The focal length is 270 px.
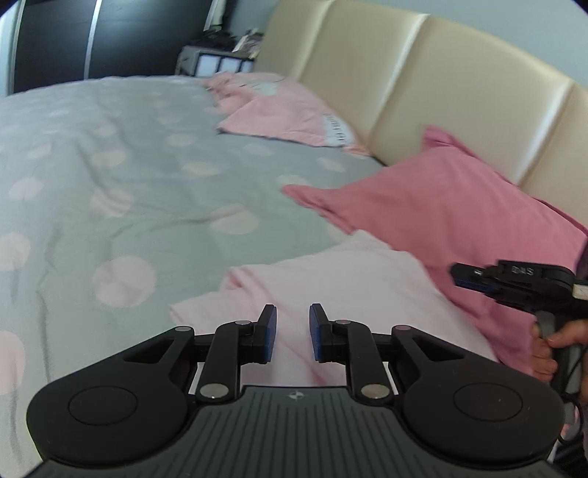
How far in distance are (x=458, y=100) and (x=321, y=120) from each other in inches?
15.70

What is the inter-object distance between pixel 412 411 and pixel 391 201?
43.0 cm

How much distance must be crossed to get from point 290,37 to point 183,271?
3.977 feet

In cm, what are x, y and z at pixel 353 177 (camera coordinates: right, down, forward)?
(13.6, -16.6, 63.6)

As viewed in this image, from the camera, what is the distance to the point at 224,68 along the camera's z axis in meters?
1.242

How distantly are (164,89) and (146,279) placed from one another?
35.58 inches

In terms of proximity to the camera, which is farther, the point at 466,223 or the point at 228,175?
the point at 228,175

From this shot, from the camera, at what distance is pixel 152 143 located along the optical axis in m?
0.478

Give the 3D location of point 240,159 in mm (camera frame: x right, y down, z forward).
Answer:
(-114, -177, 531)

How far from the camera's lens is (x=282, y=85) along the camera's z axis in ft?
2.947

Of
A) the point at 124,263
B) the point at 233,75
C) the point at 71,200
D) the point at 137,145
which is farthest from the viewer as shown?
the point at 233,75

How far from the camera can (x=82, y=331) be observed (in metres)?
0.184

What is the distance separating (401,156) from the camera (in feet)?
2.395

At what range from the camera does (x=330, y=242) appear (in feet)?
1.331

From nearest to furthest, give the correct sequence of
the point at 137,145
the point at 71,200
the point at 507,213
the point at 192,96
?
1. the point at 71,200
2. the point at 507,213
3. the point at 137,145
4. the point at 192,96

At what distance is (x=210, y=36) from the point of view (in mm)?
1443

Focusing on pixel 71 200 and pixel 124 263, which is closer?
pixel 124 263

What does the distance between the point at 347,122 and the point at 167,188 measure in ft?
2.268

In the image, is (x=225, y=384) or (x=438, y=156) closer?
(x=225, y=384)

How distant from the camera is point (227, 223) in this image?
0.366 metres

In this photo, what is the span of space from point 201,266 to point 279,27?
1.328m

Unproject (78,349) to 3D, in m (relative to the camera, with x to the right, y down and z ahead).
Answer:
(-0.190, 0.090, 0.170)

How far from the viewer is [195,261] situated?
297mm
